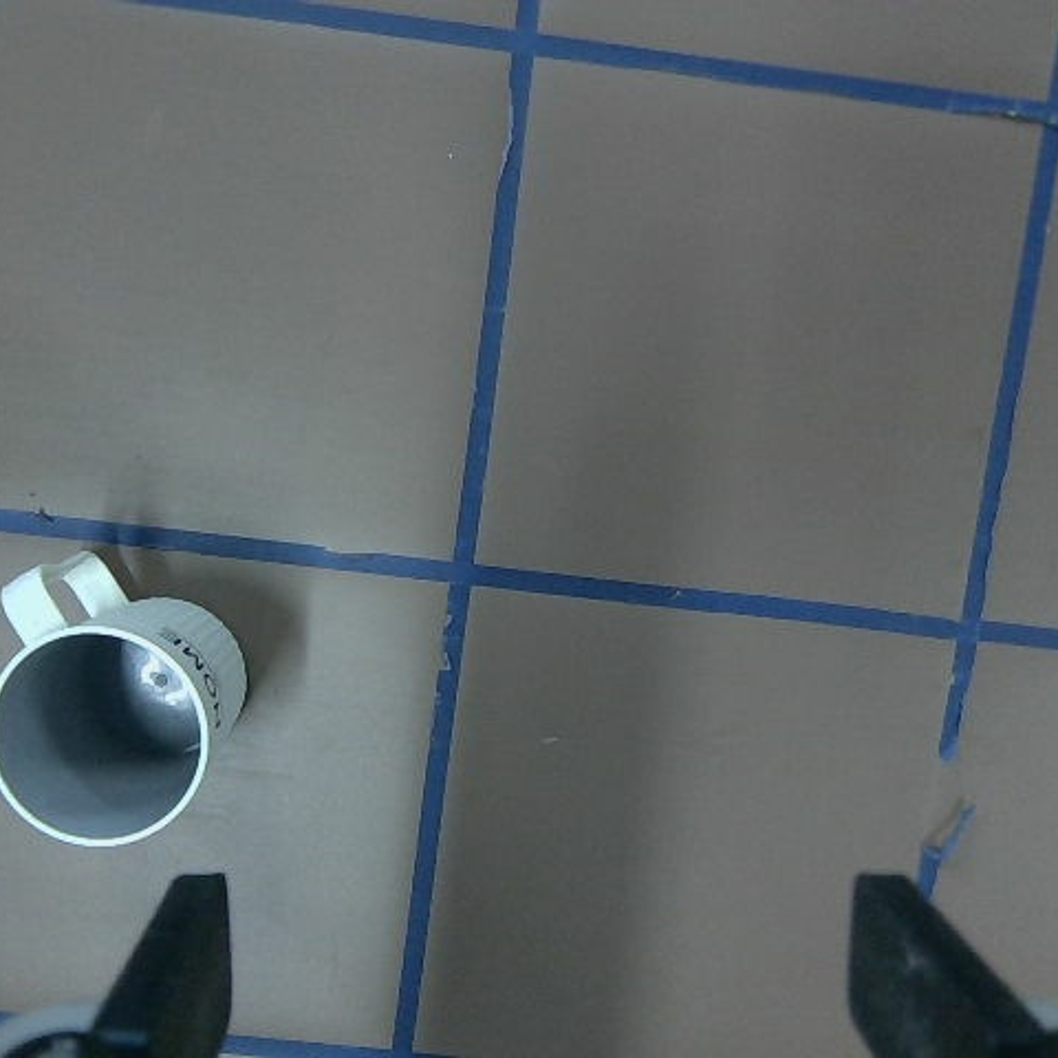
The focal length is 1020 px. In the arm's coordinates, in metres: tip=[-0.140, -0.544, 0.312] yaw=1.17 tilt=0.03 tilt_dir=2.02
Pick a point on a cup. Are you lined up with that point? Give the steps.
Cup: pixel (117, 704)
Spot straight below the gripper: (465, 603)
Offset right in the picture ≈ -0.161 m
Offset up in the picture ≈ -0.044 m
Picture right, in the arm's axes = (cos(yaw), sin(yaw)) = (cos(1.17), sin(1.17)) = (0.390, 0.921)
Picture up, in the arm's axes = (-sin(yaw), cos(yaw)) = (-0.921, 0.390)
Move = offset right · picture right + offset up · picture up = -0.161 · (0.390, 0.921) + (-0.044) · (-0.921, 0.390) = (-0.022, -0.165) m
Target = tip + move = (-0.140, -0.544) + (-0.022, -0.165) = (-0.162, -0.709) m
Length of the move = √((-0.022)² + (-0.165)²) = 0.166 m
Lined up (within 0.02 m)? 0.166 ≥ 0.02, so no
